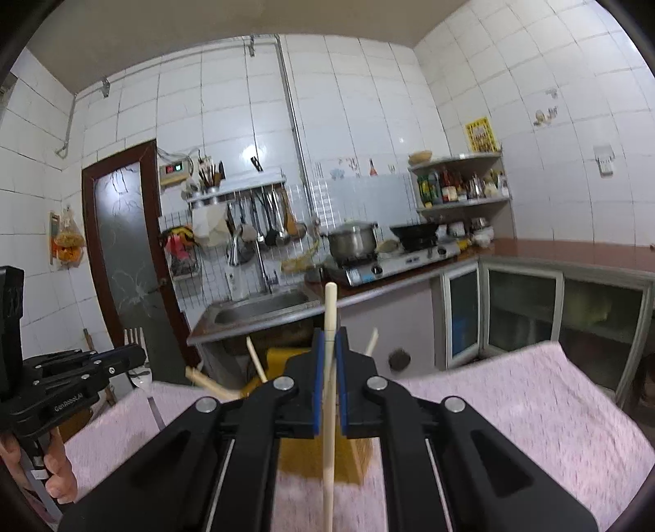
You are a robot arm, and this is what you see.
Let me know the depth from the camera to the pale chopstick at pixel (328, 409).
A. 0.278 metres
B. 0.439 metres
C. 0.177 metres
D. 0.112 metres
D

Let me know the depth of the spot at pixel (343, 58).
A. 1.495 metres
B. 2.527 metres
A

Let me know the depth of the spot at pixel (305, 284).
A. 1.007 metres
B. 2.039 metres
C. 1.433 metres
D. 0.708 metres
C

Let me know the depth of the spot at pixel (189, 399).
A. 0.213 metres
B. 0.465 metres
B

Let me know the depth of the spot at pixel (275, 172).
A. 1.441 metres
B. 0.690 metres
A

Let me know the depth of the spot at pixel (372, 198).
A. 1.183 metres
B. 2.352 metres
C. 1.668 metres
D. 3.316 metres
C

